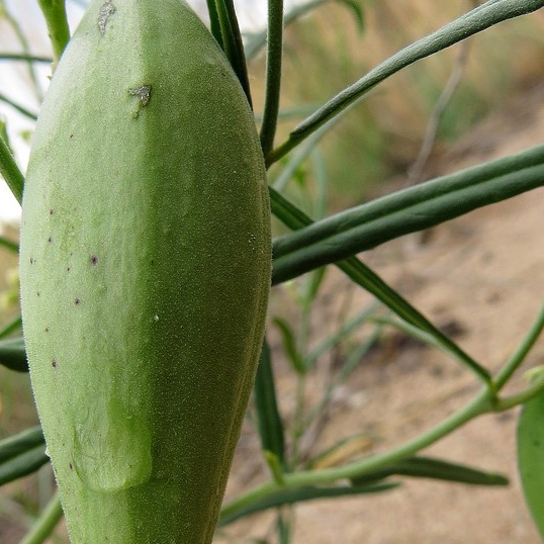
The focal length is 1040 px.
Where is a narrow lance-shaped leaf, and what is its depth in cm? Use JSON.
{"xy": [379, 288], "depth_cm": 10.6}
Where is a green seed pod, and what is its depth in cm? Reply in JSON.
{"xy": [141, 339], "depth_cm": 7.0}
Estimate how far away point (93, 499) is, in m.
0.074
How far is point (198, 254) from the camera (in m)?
0.071
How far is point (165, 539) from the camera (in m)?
0.073
